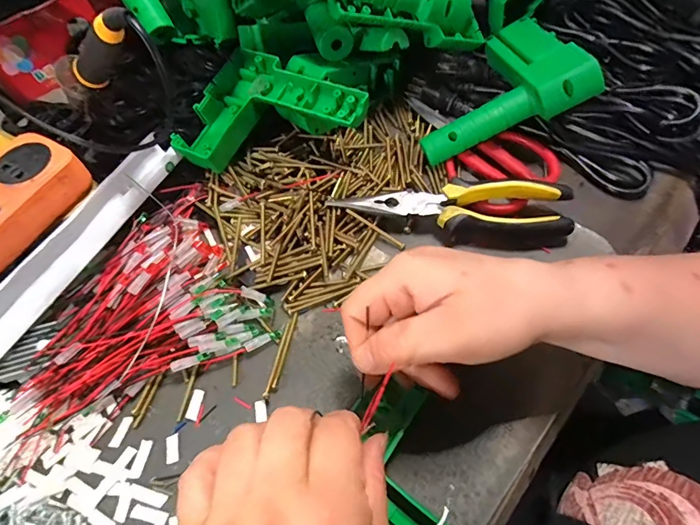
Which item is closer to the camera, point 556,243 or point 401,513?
point 401,513

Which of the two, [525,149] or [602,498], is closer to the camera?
[602,498]

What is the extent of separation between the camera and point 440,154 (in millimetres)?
375

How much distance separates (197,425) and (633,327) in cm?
26.8

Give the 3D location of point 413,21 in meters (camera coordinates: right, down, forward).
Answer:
(0.056, -0.214, 0.373)

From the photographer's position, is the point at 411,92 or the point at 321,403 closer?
the point at 321,403

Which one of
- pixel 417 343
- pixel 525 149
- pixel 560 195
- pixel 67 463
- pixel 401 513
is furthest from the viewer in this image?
pixel 525 149

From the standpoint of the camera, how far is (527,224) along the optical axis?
0.328 m

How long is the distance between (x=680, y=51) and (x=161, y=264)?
1.666 feet

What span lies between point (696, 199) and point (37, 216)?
55.2cm

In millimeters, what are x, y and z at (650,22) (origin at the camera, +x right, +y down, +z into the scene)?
(290, -232, 407)

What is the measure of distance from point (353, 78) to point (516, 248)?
213mm

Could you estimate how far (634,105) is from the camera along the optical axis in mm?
379

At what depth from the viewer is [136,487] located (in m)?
0.265

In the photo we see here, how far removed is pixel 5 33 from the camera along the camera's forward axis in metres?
0.433

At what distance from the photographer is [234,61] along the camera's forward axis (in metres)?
0.399

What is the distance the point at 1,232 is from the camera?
0.985 ft

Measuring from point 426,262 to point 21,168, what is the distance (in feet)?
1.037

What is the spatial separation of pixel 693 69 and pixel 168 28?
0.528 m

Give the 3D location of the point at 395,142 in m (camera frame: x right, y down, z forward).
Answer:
(0.043, -0.113, 0.399)

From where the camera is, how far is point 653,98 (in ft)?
1.239

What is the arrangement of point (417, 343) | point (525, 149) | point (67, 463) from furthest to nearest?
point (525, 149) > point (67, 463) > point (417, 343)

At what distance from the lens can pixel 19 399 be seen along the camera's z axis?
0.296m
